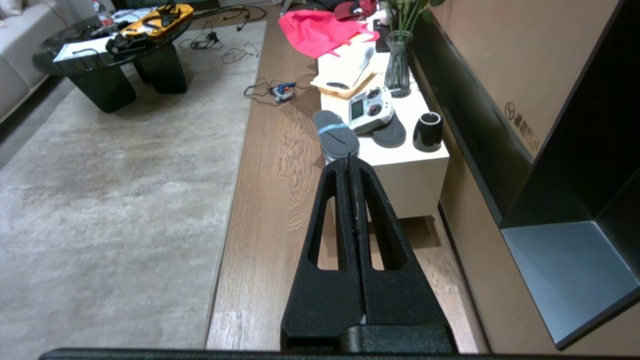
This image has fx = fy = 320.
What's the depth of the spot at pixel (277, 156) in this frame (cm)? Leave out the unit. 167
What's the depth of the spot at pixel (407, 145) in this frame (cm)? Leave out the unit. 103
What's the depth of the spot at pixel (180, 281) in this frame (cm)? Leave out the unit. 124
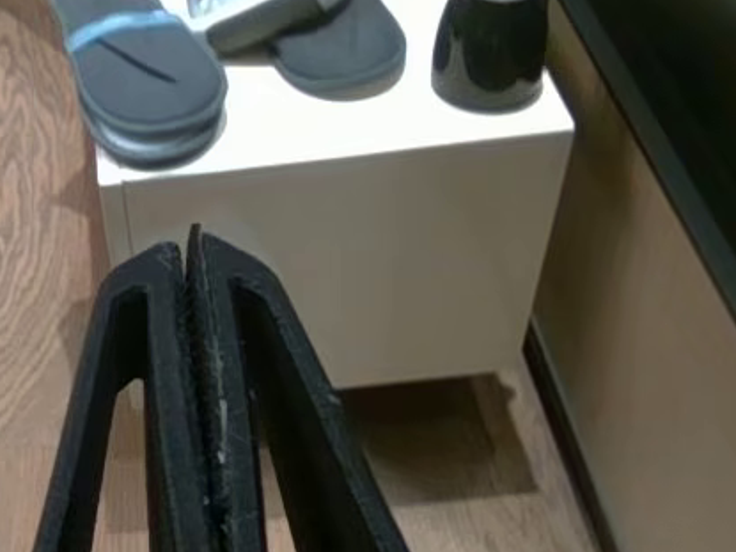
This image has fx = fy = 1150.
What's the depth of the spot at pixel (153, 91) in this frame (cm)? Leave out the unit. 92
What's the depth of the spot at pixel (38, 20) in this frame (cm)? Leave out the unit. 175
What's the depth of the spot at pixel (426, 157) in this frame (cm)? Leave out the unit. 97
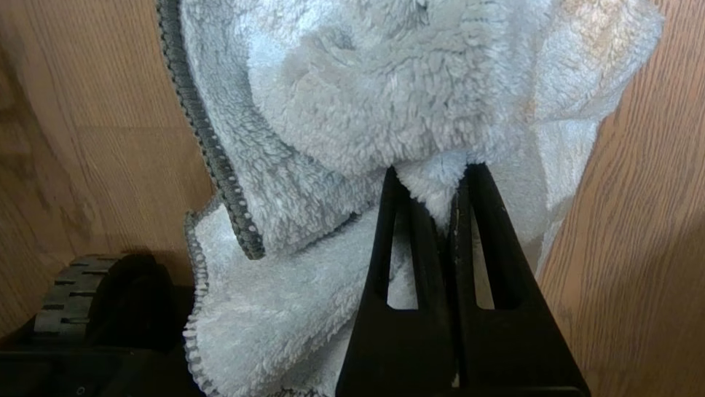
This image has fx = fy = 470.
What's the depth of the spot at pixel (638, 145) in this frame (cm)? Leave out the unit. 44
What's the depth of the spot at pixel (110, 253) in this frame (cm)? Leave out the unit. 56
What's the depth of the spot at pixel (609, 237) in this frame (cm)? Leave out the unit. 49
